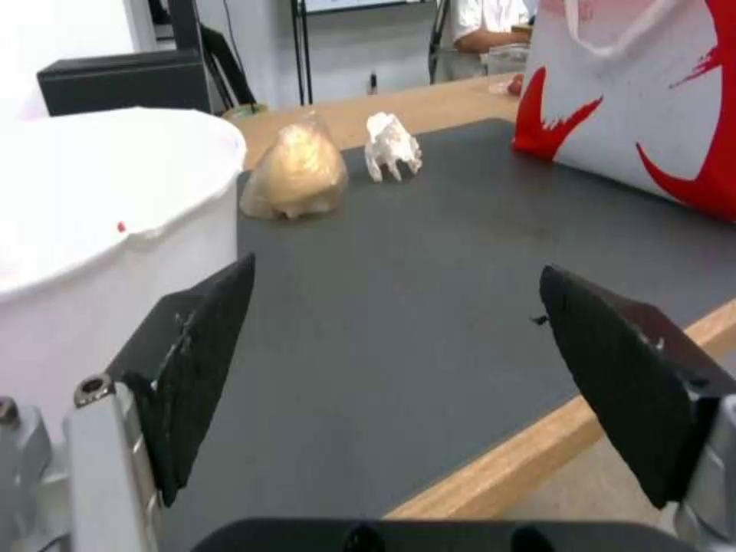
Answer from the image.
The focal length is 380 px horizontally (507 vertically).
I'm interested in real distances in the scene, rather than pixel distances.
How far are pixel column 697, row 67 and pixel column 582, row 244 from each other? roughly 134 mm
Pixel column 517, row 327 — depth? Estimated at 247 mm.
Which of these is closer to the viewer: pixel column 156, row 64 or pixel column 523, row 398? That's pixel column 523, row 398.
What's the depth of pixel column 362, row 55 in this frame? It's 3088 mm away.
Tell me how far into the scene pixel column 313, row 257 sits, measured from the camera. Maybe 316 mm.
